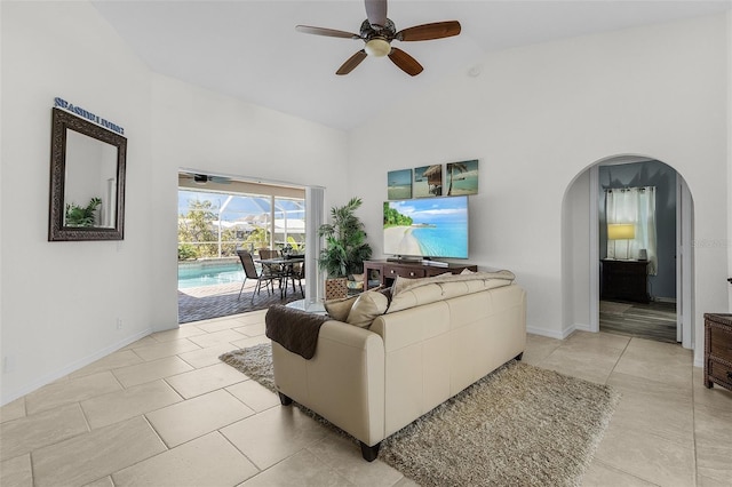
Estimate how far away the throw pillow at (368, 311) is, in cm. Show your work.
Edge pixels: (345, 322), (388, 290)
True span ~ 29.5 cm
Span in pixels = sqrt((388 - 345)**2 + (322 - 290)**2) = 54 px
Focal length ~ 350 px
Depth = focal length * true span / span in pixels = 350 * 29.5 / 54 = 191.2 cm
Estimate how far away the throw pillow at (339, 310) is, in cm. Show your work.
Edge pixels: (324, 302), (355, 302)
True span ~ 18.4 cm
Span in pixels = 355 - 324 = 31 px
Depth = focal length * true span / span in pixels = 350 * 18.4 / 31 = 207.7 cm
